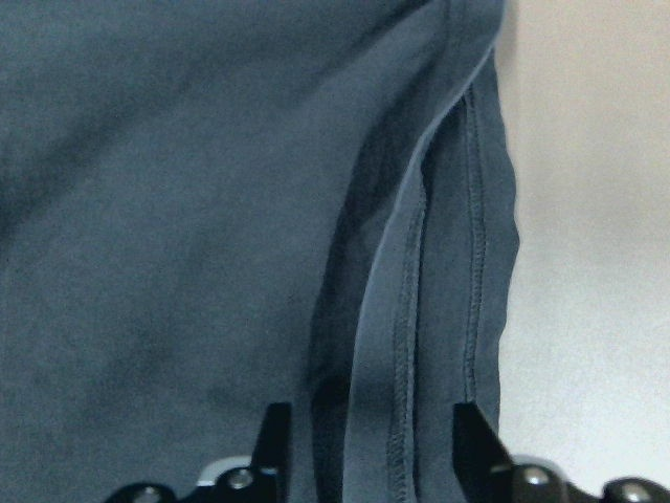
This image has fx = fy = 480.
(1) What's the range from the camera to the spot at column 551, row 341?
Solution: 8 in.
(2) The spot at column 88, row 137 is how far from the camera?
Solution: Roughly 7 in from the viewpoint.
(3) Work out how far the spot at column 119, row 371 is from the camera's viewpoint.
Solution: I'd estimate 6 in.
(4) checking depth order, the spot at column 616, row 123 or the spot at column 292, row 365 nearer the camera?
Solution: The spot at column 292, row 365 is nearer.
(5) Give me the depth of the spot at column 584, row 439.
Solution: 7 in, roughly.
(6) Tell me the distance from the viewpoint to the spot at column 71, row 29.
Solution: About 7 in from the camera.
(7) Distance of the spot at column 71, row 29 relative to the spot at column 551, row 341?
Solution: About 9 in.
